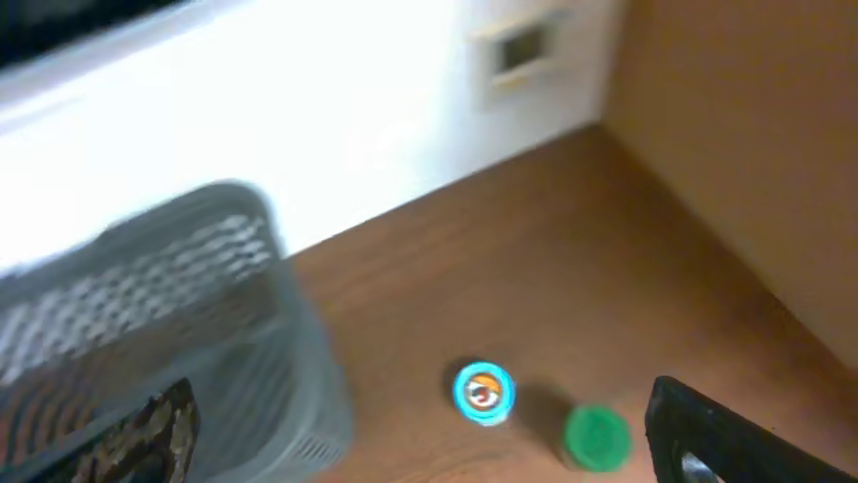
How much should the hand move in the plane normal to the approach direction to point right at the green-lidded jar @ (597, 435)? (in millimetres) right: 178 and down: 302
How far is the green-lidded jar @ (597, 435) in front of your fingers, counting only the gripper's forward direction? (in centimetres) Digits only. 25.7
